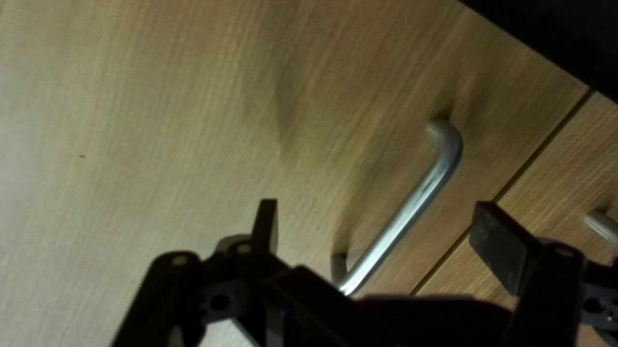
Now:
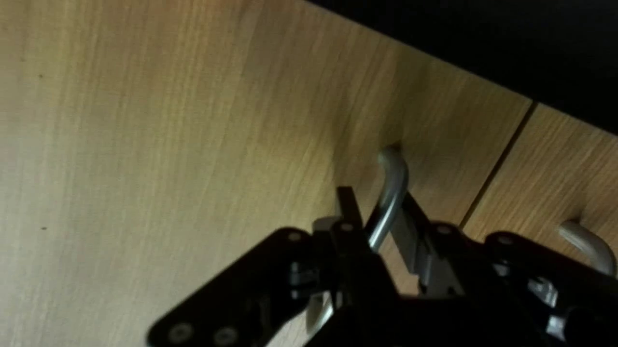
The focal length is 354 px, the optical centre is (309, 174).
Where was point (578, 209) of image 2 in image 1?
[608, 200]
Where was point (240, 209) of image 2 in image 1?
[281, 161]
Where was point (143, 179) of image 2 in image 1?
[189, 118]
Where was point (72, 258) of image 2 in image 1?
[107, 189]
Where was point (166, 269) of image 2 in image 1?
[199, 211]
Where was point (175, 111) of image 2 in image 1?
[233, 52]
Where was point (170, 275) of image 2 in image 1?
[202, 217]
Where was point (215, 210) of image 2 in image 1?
[256, 158]
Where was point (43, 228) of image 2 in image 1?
[81, 156]
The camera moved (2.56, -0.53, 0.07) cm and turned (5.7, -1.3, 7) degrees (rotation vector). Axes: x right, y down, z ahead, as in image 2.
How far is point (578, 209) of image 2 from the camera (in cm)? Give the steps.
Match in image 1: (608, 200)
Lens distortion: small
Without the rotation = (608, 200) rotated by (-5.7, 1.3, -7) degrees = (627, 198)
Parallax in x = 627 − 578 = 49 px
Pixels from centre = 627 − 309 = 318 px
Depth = (focal length × move right − pixels from centre × move ahead) / parallax = (354 × 2.56 − 318 × 0.07) / 49 = (906.24 − 22.26) / 49 = 883.98 / 49 = 18.0 cm
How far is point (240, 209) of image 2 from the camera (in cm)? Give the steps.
Match in image 1: (281, 161)
Lens distortion: small
Without the rotation = (281, 161) rotated by (-5.7, 1.3, -7) degrees = (290, 199)
Parallax in x = 290 − 240 = 50 px
Pixels from centre = 290 − 309 = -19 px
Depth = (focal length × move right − pixels from centre × move ahead) / parallax = (354 × 2.56 − (-19) × 0.07) / 50 = (906.24 − (-1.33)) / 50 = 907.57 / 50 = 18.2 cm
